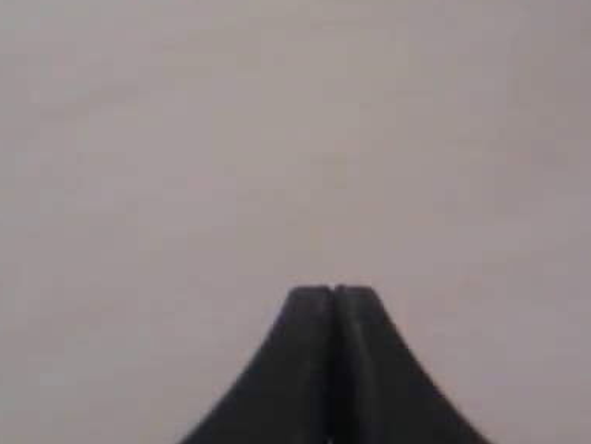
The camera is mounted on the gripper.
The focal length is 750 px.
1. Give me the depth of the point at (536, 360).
About 11.6 inches
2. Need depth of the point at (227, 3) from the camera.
About 12.1 inches
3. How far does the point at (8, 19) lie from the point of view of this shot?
About 12.5 inches
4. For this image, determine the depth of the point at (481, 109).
About 11.9 inches
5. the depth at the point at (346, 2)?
About 11.8 inches
